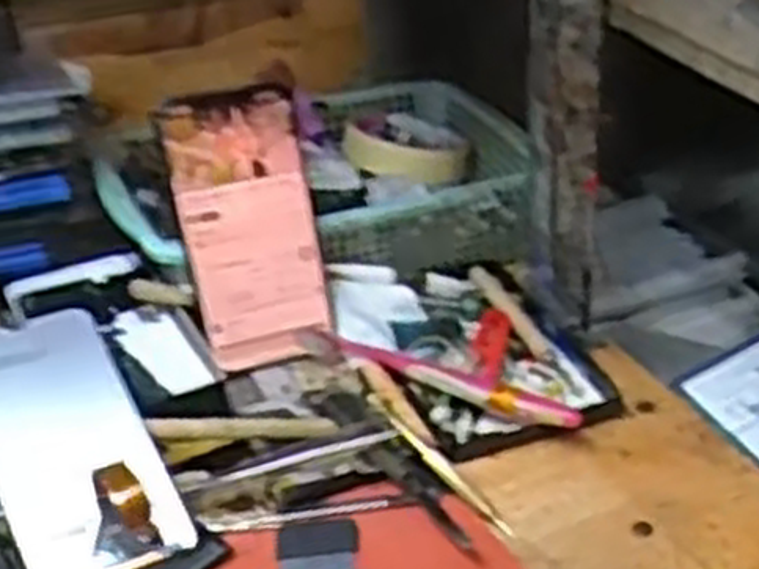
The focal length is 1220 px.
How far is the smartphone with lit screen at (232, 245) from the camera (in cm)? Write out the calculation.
Edge pixels: (222, 90), (278, 362)
Real span ≈ 15.9 cm
Span in pixels = √((278 - 222)² + (362 - 90)²) = 278 px
Depth = focal length × real span / span in pixels = 1220 × 15.9 / 278 = 69.8 cm
